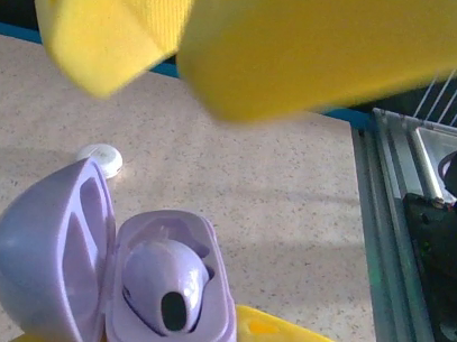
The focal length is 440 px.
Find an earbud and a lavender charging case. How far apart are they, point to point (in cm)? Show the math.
Earbud: at (165, 275), depth ≈ 6.3 cm
Lavender charging case: at (55, 255), depth ≈ 5.8 cm
Difference across the image ≈ 1.5 cm
Depth difference = 6.3 − 5.8 = 0.5 cm
Distance = √(difference across the image² + depth difference²) = √(1.5² + 0.5²) = 1.6 cm
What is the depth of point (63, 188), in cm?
7.1
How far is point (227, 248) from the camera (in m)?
0.413
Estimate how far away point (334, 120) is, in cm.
63.7
